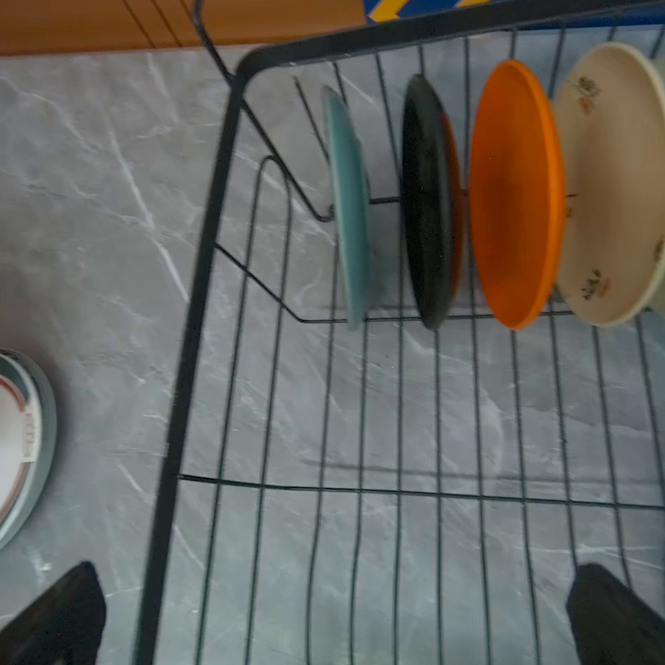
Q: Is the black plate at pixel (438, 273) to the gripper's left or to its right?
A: right
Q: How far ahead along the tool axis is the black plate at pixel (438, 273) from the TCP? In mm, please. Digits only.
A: 180
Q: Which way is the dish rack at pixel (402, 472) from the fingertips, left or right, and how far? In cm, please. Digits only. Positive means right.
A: +4.6
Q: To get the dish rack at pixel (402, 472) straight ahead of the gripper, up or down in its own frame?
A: down
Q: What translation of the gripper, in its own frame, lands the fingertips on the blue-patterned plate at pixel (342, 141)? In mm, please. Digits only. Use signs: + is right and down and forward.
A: [+3, -57, +210]
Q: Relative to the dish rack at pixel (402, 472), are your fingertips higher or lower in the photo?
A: Lower.
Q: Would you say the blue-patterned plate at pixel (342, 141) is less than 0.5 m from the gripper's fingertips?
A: Yes.
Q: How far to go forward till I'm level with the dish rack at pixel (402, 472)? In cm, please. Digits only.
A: 19.0
